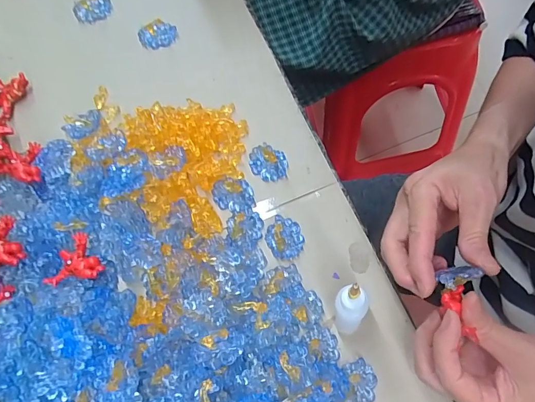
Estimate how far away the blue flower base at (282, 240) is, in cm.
33.1
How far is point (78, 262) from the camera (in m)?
0.305
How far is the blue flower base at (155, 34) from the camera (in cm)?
40.7
